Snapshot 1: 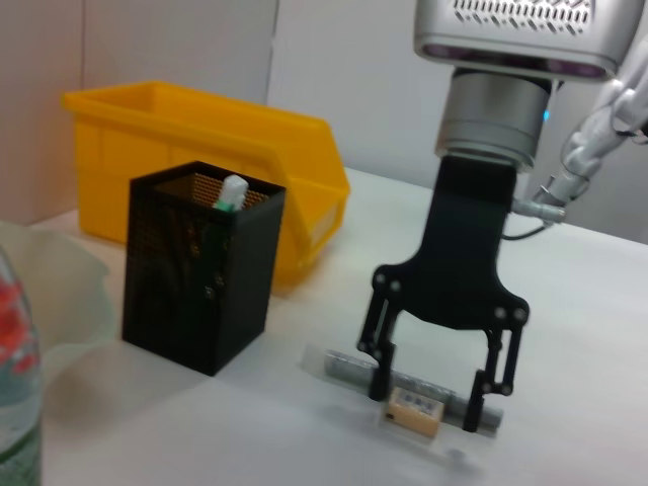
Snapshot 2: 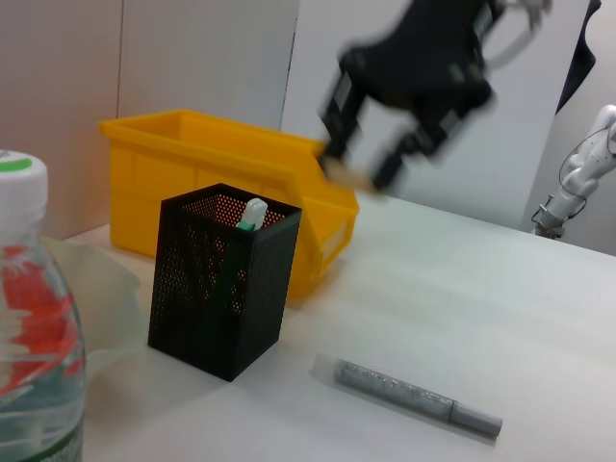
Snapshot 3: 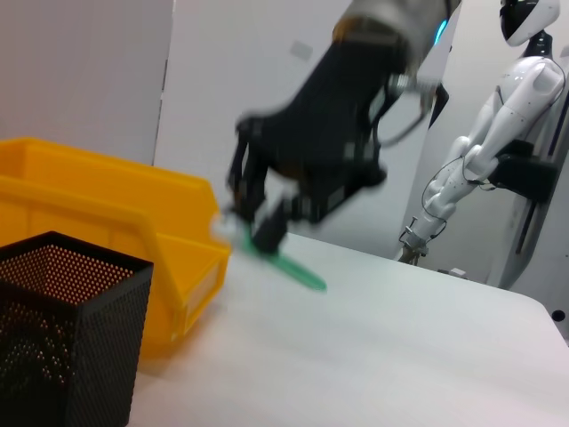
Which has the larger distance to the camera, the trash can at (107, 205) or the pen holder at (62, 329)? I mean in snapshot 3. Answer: The trash can is more distant.
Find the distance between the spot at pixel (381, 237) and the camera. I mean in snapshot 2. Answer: 71.9cm or so.
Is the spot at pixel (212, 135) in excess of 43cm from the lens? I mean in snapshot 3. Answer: Yep.
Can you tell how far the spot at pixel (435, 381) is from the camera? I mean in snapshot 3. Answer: That's 47.0cm.
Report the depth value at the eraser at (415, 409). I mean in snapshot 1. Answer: 36.6cm, roughly.
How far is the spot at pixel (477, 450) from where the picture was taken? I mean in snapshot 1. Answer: It's about 36.0cm away.
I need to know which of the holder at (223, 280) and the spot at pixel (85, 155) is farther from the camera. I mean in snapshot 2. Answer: The more distant is the spot at pixel (85, 155).
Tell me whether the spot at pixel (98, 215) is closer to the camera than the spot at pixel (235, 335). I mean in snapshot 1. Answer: Nope.
